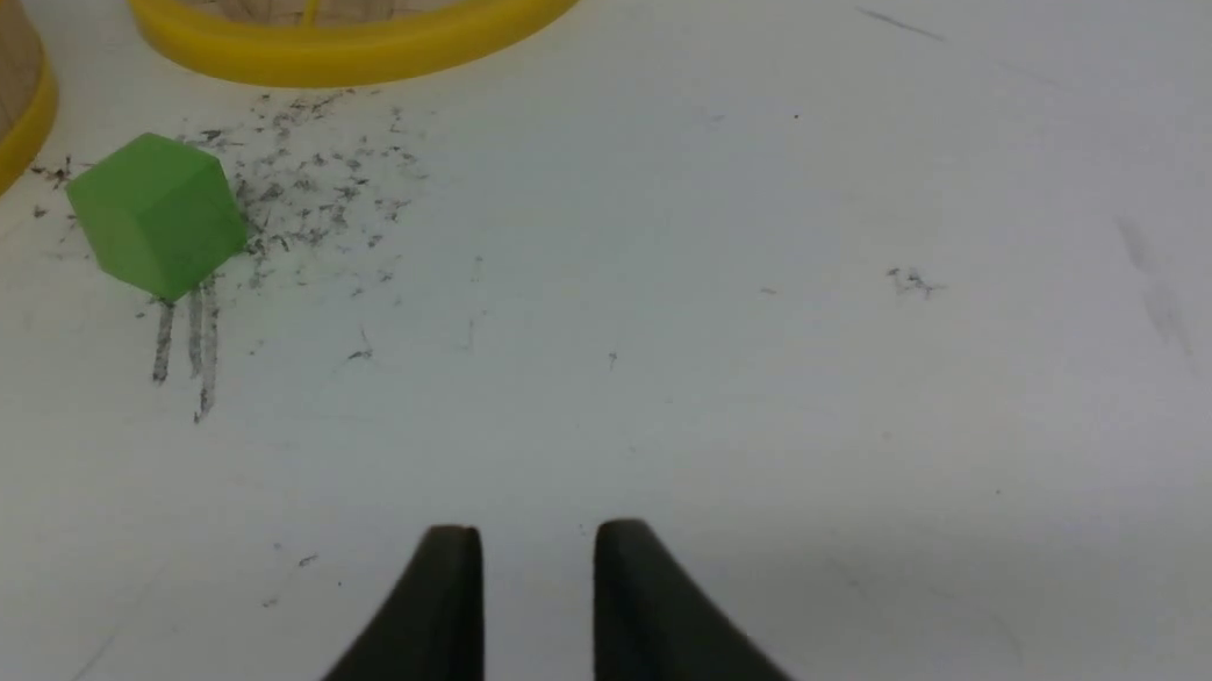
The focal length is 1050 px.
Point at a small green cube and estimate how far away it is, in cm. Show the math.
Pixel: (160, 219)
Edges: (117, 150), (202, 279)
Apparent size = √((202 - 117)² + (279 - 150)²) = 154 px
True size ≈ 4.8 cm
Depth = focal length × true size / apparent size = 1050 × 4.8 / 154 = 32.7 cm
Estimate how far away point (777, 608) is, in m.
0.240
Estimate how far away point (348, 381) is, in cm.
30.4
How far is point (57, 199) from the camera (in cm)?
38.2
